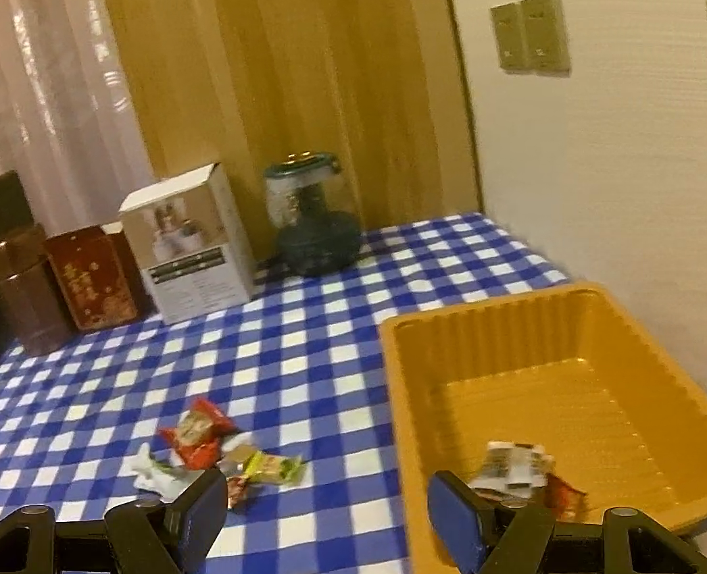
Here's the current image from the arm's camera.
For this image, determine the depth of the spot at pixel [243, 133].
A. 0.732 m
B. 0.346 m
A
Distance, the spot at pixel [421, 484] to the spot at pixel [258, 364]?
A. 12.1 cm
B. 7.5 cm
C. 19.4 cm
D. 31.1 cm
D
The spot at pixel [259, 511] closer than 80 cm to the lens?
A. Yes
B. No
A
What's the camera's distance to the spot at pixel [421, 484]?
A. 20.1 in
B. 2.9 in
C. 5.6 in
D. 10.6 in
D
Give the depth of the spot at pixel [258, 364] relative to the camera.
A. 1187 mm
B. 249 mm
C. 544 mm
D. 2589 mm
C
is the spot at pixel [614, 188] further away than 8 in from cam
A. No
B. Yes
B
